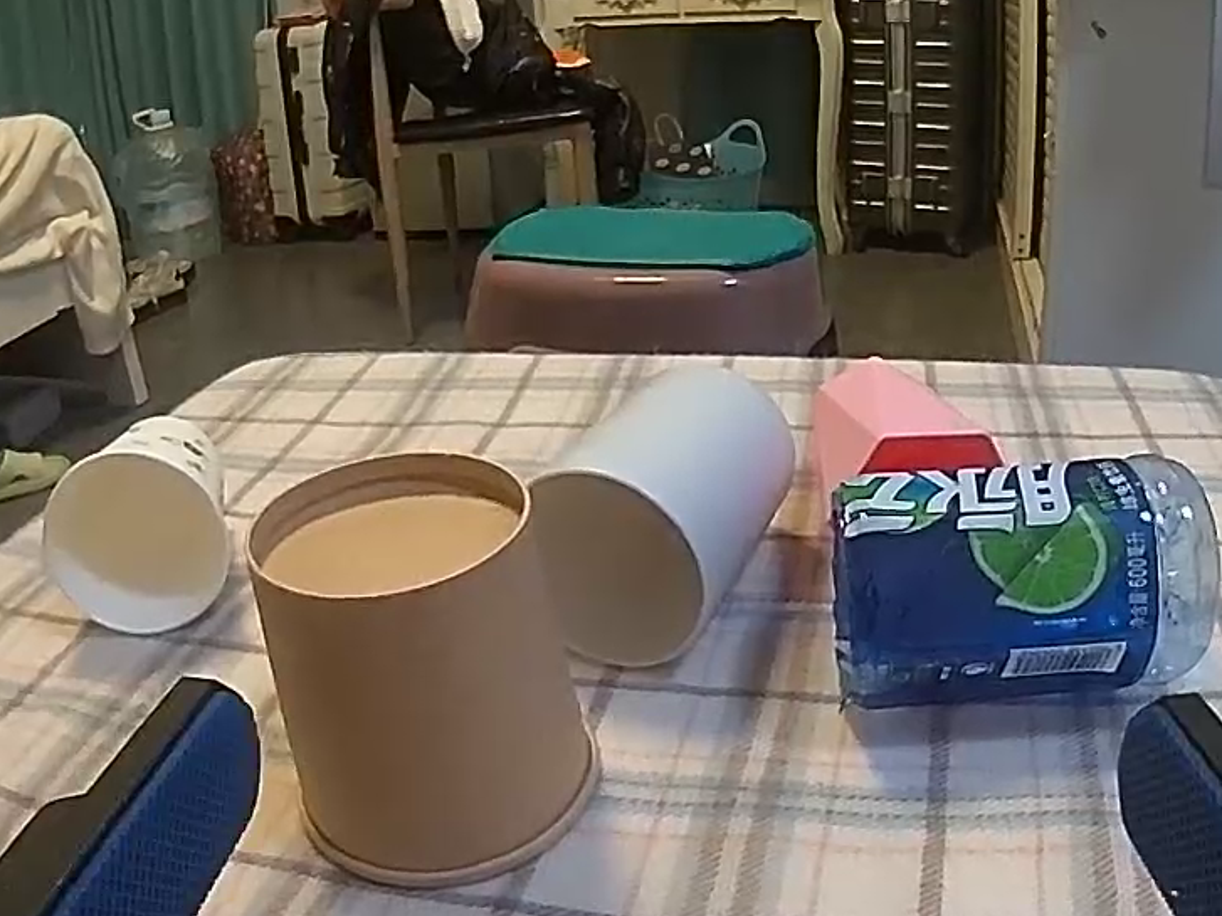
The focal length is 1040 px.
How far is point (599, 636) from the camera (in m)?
0.326
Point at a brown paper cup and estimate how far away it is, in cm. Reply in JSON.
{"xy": [427, 669], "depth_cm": 22.4}
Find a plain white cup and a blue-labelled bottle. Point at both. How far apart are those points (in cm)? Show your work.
Plain white cup: at (671, 518), depth ≈ 29.8 cm
Blue-labelled bottle: at (1024, 585), depth ≈ 26.9 cm
Offset across the image ≈ 9.8 cm
Depth offset = 29.8 - 26.9 = 2.9 cm
Total distance = √(offset across the image² + depth offset²) = √(9.8² + 2.9²) = 10.2 cm
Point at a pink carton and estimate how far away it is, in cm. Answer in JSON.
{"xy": [890, 426], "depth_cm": 34.3}
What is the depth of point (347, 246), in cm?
285.3
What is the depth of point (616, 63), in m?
2.676
